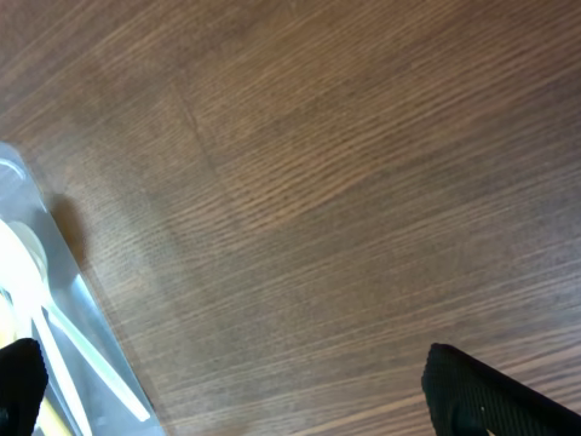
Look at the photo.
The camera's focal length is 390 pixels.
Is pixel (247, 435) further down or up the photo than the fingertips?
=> down
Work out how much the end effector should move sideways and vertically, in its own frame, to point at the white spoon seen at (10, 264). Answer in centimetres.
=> 14.4 centimeters left / 6.0 centimeters down
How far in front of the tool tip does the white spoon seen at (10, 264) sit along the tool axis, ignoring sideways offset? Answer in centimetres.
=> around 14.1 centimeters
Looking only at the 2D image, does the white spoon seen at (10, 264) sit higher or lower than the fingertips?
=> higher
